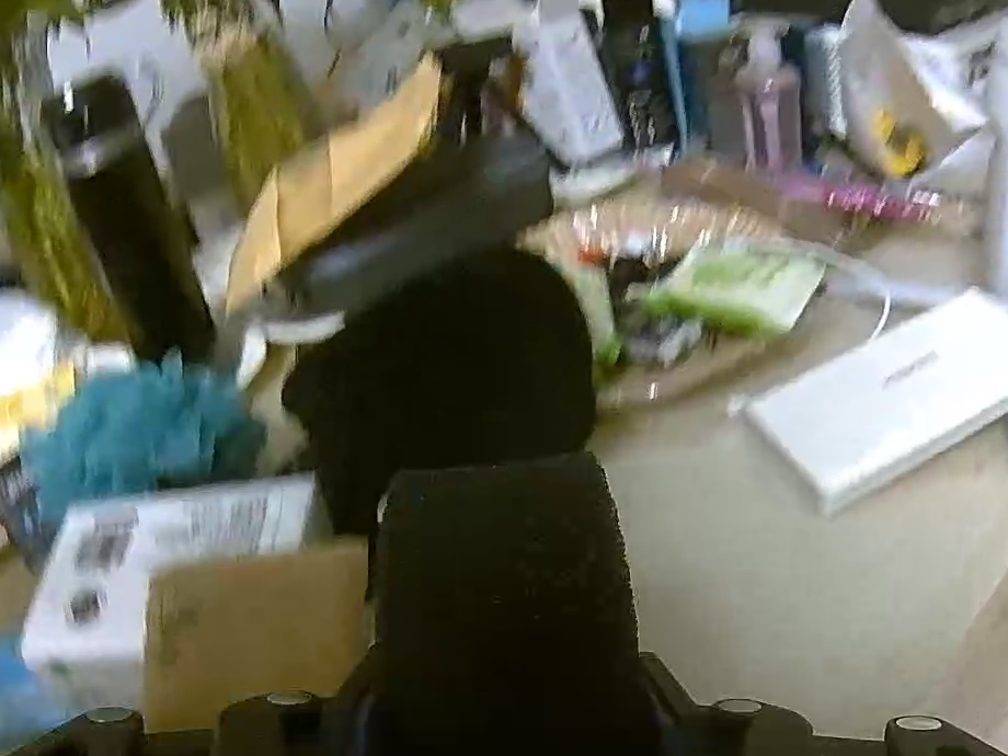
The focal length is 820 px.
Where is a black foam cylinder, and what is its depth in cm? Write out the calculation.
Location: (511, 643)
Opposite edges: (370, 677), (645, 671)
Size in pixels = sqrt((645 - 370)**2 + (677 - 671)**2) = 275 px
True size ~ 3.6 cm
Depth = focal length * true size / size in pixels = 820 * 3.6 / 275 = 10.7 cm
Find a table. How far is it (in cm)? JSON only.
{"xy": [801, 567], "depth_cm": 33.5}
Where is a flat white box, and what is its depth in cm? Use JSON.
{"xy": [911, 391], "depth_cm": 36.0}
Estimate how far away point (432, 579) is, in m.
0.11
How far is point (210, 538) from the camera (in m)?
0.32
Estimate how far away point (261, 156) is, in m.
0.66
